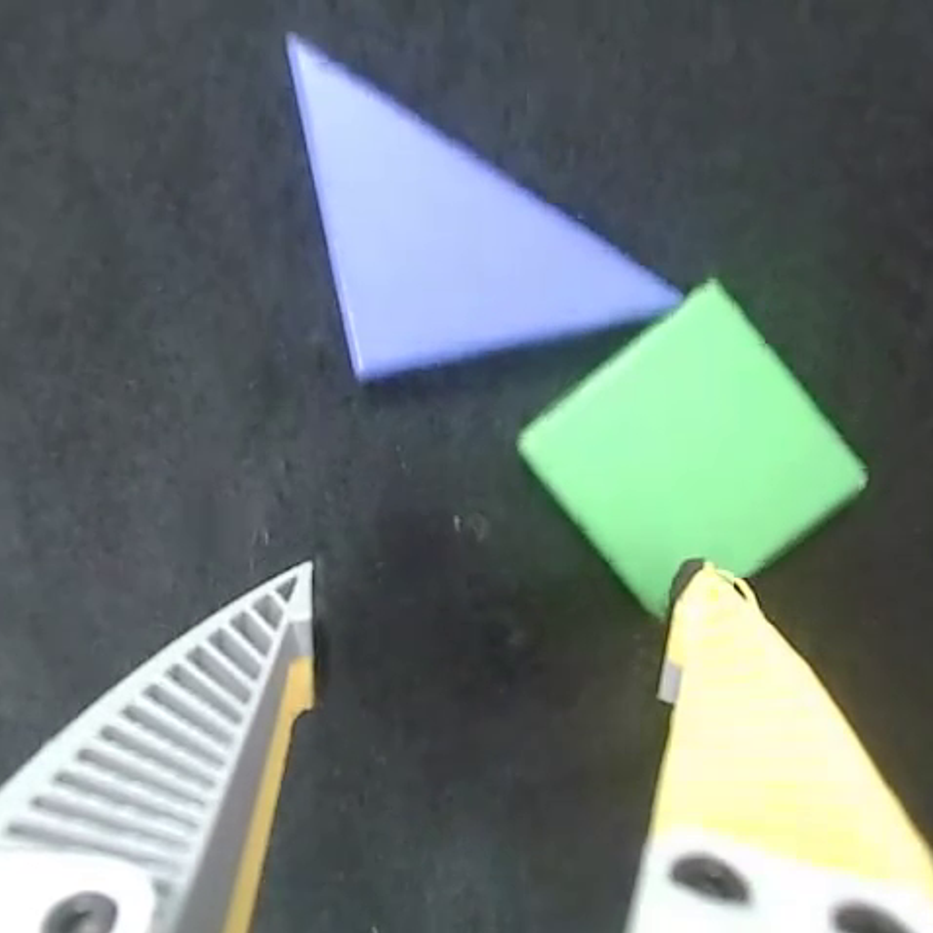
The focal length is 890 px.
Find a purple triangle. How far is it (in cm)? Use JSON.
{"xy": [453, 264], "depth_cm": 13.2}
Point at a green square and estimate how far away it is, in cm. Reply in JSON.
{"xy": [691, 449], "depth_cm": 13.0}
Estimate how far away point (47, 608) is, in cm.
14.0
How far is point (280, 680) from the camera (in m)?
0.108
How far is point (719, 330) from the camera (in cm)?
12.8
